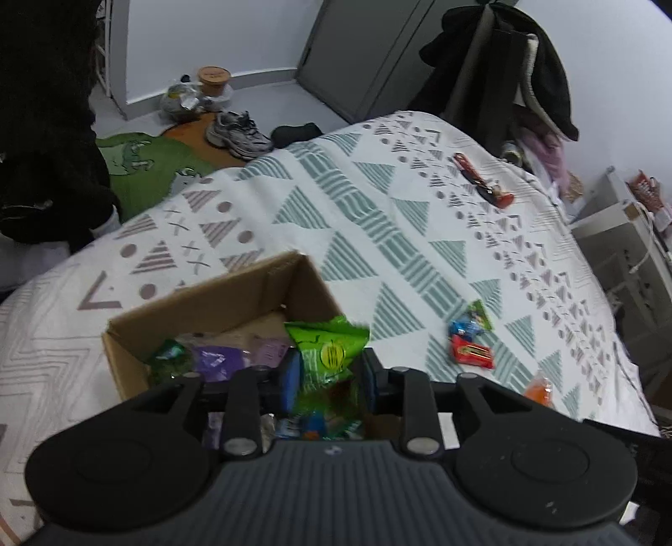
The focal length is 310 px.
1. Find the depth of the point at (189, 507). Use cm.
~4.0 cm
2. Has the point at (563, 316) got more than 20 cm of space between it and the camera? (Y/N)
Y
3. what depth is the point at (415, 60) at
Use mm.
~1015 mm
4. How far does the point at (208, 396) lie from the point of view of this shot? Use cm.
~9.1 cm
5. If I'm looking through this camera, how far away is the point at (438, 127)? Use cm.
~62.3 cm
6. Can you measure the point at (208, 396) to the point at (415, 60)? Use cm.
~137.0 cm
